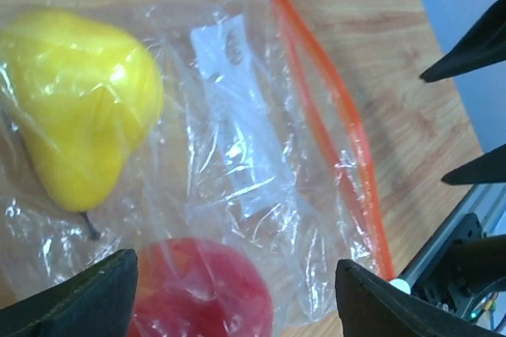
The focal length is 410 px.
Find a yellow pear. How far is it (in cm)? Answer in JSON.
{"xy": [80, 102], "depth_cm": 16.7}
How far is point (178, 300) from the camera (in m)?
0.162
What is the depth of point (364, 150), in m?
0.419
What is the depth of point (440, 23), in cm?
65.5
